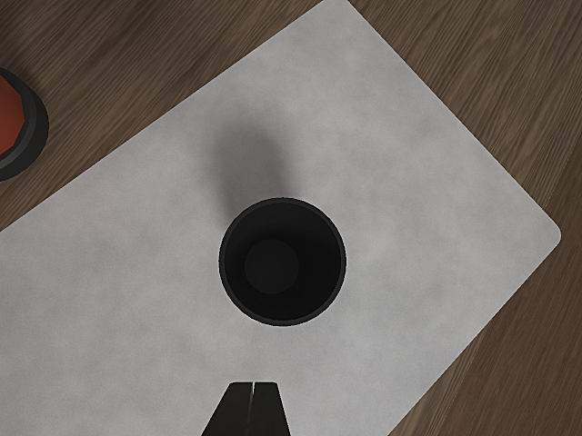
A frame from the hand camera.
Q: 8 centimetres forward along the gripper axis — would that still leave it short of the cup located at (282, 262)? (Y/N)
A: Y
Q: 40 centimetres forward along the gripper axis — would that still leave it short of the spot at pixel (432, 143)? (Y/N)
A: N
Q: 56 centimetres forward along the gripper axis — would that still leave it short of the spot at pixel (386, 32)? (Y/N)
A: N
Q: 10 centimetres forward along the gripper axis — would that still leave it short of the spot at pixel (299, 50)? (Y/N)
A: Y
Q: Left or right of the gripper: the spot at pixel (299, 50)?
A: right
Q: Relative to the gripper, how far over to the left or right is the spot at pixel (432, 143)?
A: 5.5 inches to the right
